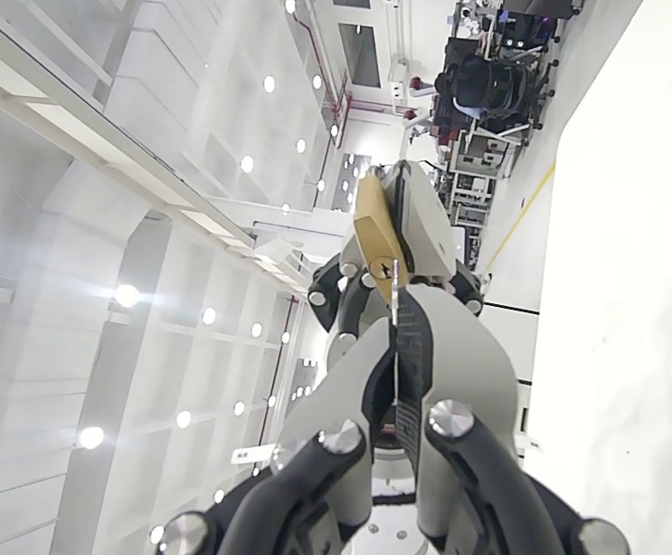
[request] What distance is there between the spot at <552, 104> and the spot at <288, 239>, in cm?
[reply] 327.2 cm
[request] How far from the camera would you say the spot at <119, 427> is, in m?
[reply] 4.121 m
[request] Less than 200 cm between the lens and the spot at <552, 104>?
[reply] no
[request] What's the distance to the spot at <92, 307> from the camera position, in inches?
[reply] 149.1 in
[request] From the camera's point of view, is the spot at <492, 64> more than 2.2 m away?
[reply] yes
